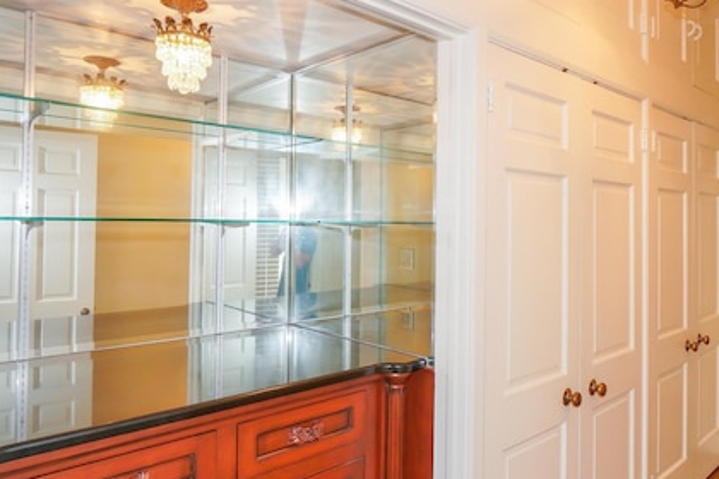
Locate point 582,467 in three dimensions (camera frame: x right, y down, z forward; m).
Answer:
(0.84, 0.85, 1.91)

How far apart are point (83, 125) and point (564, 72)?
164 centimetres

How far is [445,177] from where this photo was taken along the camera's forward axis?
152 cm

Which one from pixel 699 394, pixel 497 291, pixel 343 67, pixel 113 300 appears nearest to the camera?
pixel 497 291

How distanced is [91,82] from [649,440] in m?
2.66

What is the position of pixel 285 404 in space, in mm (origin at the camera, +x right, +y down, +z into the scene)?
(-183, 418, 1361)

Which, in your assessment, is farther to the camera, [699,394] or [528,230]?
[699,394]

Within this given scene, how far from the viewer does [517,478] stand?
1681 millimetres

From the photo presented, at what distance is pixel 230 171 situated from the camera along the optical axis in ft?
7.03

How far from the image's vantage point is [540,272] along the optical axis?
5.69ft

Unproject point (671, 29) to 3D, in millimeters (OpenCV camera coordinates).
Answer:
(1535, -1028, 2453)

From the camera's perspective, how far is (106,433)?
109 cm

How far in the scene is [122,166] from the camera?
1.89 meters

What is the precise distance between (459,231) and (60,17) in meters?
1.47

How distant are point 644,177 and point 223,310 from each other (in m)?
1.85

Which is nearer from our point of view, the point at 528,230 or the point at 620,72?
the point at 528,230

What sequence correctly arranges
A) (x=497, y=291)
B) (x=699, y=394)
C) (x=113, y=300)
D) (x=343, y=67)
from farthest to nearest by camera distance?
(x=699, y=394)
(x=343, y=67)
(x=113, y=300)
(x=497, y=291)

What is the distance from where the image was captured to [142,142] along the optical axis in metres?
1.93

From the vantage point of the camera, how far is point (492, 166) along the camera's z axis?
155 cm

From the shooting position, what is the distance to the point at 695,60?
8.79 ft

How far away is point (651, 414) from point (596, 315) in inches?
28.5

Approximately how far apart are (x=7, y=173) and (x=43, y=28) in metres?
0.49

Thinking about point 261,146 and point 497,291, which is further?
point 261,146
